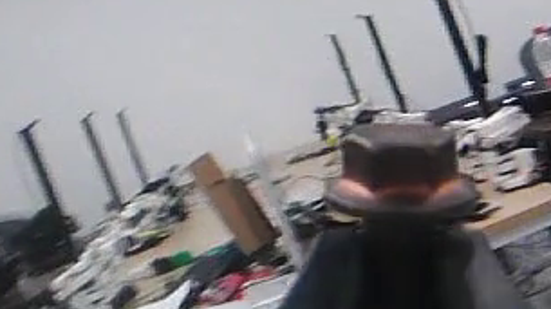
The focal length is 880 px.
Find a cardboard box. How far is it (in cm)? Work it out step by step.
Position in the image: (253, 232)
Endpoints: (202, 157), (263, 247)
Size in pixels = √((263 − 202)² + (247 − 157)²) = 109 px
Real size ≈ 27.5 cm
Depth = focal length × real size ÷ size in pixels = 880 × 27.5 ÷ 109 = 222.0 cm
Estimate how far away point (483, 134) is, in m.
2.100
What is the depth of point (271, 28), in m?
4.327
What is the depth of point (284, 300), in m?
0.095
